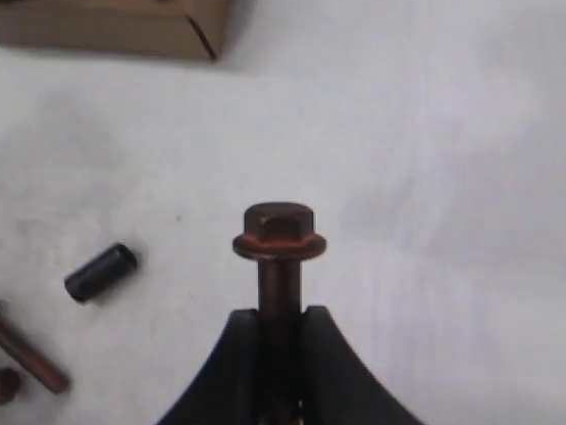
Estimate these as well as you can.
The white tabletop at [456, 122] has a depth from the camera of 259 mm.
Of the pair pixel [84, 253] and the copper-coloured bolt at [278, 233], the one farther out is pixel [84, 253].
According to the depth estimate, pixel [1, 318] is 277 mm from the camera.
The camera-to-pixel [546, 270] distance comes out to 245 mm.
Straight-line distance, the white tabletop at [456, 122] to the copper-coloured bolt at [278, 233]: 193 mm.
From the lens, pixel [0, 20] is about 273 mm away.
